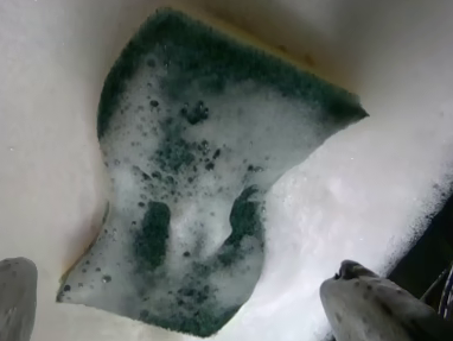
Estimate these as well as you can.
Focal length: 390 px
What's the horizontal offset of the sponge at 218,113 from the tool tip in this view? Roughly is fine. Right 12 millimetres
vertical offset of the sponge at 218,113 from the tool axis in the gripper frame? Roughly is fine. Up 32 millimetres
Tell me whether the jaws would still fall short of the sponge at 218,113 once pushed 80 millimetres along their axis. Nope
